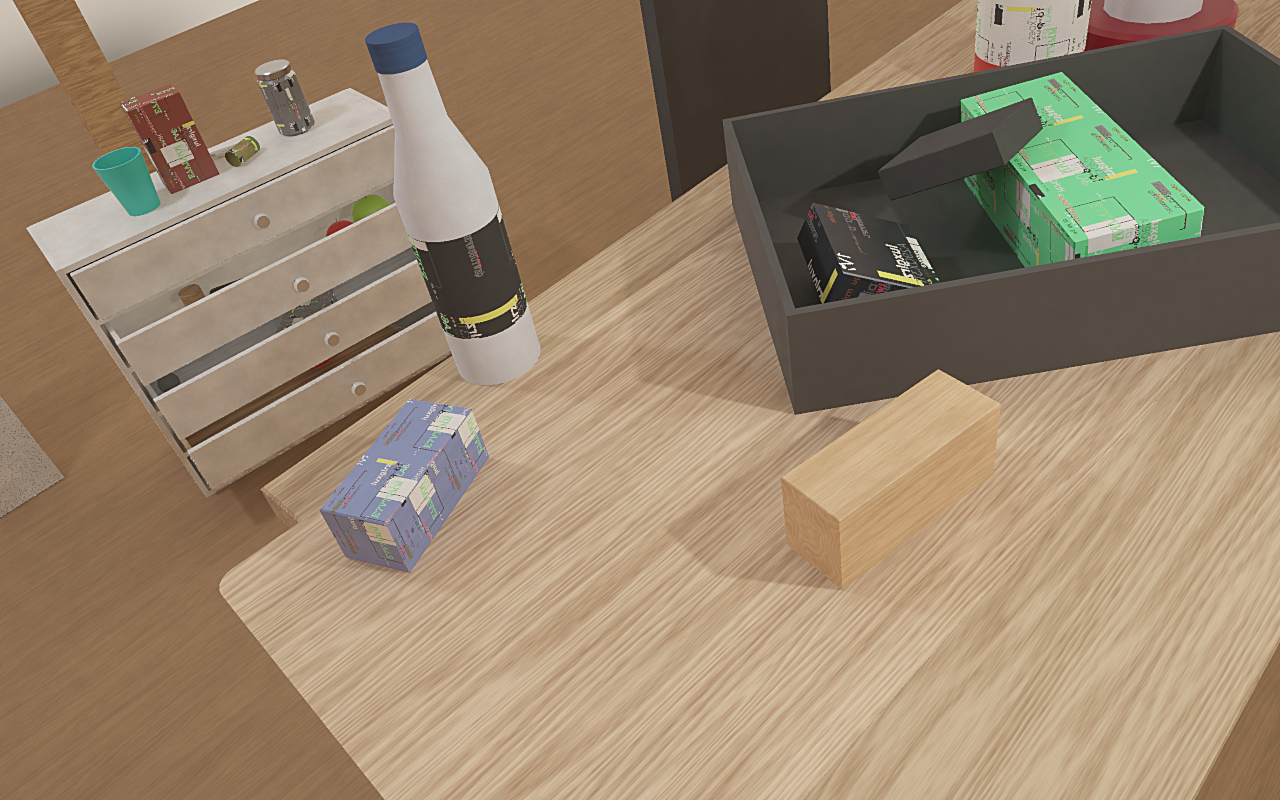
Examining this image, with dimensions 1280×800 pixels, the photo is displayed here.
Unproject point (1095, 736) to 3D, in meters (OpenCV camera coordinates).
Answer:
(0.193, 0.143, 0.409)

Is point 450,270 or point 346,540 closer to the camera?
point 346,540

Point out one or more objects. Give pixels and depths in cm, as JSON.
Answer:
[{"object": "box", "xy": [962, 150], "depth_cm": 62.1}]

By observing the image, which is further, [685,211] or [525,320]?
[685,211]

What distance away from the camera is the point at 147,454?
210.4cm

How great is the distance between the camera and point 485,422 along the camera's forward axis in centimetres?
63.1

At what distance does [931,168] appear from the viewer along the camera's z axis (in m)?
0.641

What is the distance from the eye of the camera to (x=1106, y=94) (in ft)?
2.432

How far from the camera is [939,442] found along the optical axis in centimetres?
47.9

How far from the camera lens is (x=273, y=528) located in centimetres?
186.3

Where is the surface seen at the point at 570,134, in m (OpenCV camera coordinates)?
(-0.213, -0.815, 2.966)

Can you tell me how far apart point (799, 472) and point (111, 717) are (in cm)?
153.7

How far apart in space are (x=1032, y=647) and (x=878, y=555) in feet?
0.272

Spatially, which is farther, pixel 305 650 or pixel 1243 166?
pixel 1243 166

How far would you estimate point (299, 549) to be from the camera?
57.1 cm

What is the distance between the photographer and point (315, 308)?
192.5 centimetres

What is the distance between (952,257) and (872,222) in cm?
6.8

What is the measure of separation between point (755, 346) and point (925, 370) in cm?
11.8
